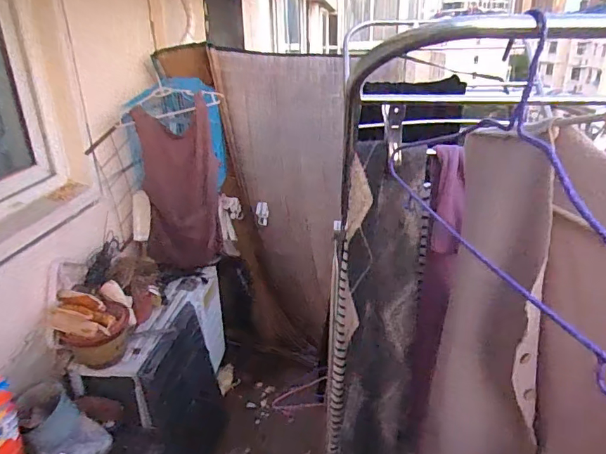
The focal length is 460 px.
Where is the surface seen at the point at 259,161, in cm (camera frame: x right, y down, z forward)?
(-18.4, -28.0, 197.3)

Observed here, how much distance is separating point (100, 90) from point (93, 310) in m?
0.789

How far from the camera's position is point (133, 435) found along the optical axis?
1.349m

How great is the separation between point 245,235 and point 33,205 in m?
0.939

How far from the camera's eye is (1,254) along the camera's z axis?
1.271m

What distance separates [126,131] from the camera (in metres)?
1.708

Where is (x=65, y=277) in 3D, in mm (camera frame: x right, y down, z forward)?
(-741, 159, 1442)

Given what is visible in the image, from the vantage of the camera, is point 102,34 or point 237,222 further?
point 237,222

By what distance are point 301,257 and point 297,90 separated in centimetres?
72.9

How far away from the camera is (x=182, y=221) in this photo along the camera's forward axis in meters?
1.773

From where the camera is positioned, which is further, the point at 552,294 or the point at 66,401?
the point at 66,401

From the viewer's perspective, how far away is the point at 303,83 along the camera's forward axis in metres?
1.962

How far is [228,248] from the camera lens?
7.250ft

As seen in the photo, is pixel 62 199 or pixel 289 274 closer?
pixel 62 199

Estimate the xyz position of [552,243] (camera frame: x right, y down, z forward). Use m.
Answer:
(0.279, 0.018, 0.518)

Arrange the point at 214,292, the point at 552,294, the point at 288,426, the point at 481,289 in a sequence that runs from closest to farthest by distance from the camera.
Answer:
1. the point at 552,294
2. the point at 481,289
3. the point at 288,426
4. the point at 214,292

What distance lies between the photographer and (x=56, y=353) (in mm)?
1408

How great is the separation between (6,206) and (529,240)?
1406mm

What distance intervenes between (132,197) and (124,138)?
0.776 ft

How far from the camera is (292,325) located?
86.08 inches

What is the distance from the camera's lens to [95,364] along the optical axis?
4.392 feet

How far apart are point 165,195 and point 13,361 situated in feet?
2.320

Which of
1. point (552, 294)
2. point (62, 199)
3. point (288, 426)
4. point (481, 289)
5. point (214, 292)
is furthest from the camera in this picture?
point (214, 292)
